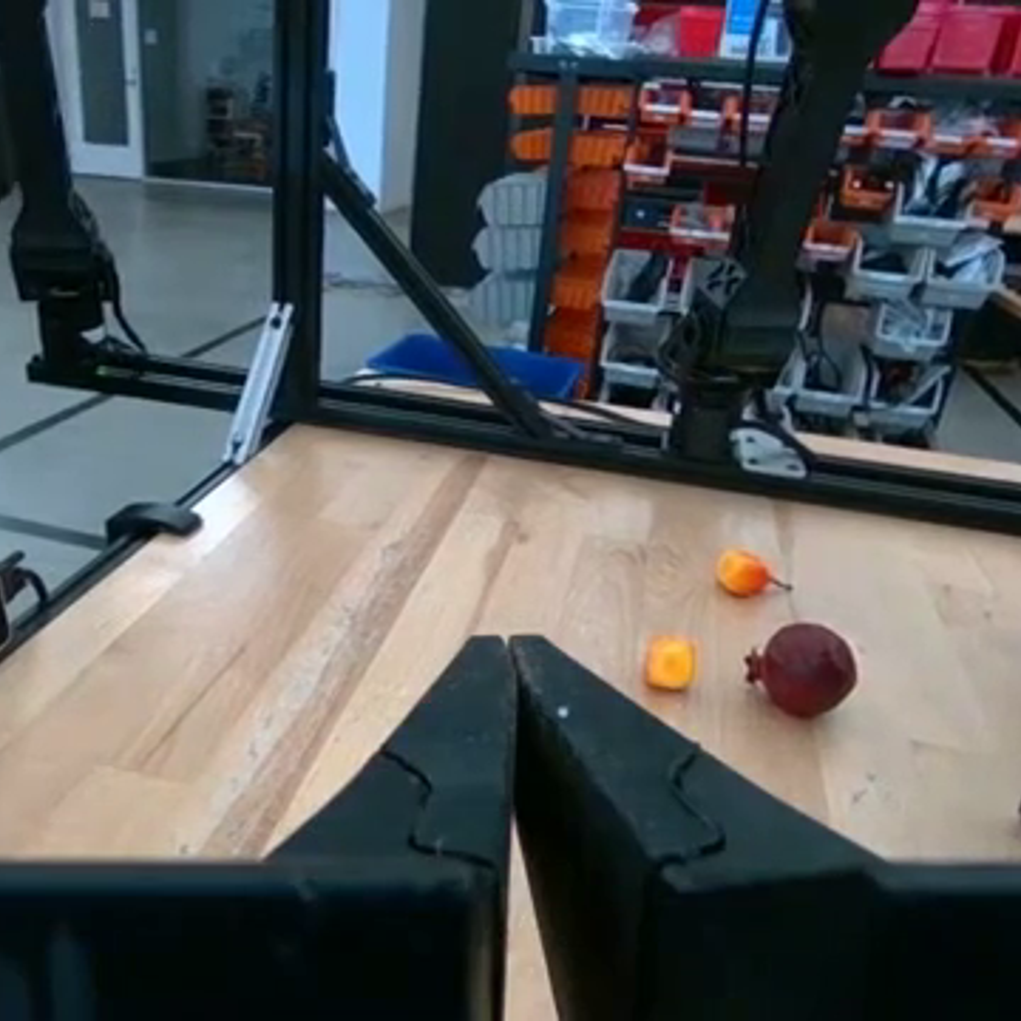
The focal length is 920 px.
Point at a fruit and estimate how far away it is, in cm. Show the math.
Position in the image: (801, 667)
Opposite edges: (772, 700), (836, 636)
Span in pixels = √((836 - 772)² + (700 - 636)²) = 91 px
Real span ≈ 4.7 cm
Depth = focal length · real span / span in pixels = 920 · 4.7 / 91 = 47.5 cm
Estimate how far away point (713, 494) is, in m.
0.76
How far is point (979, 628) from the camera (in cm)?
58.5
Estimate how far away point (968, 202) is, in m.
2.08
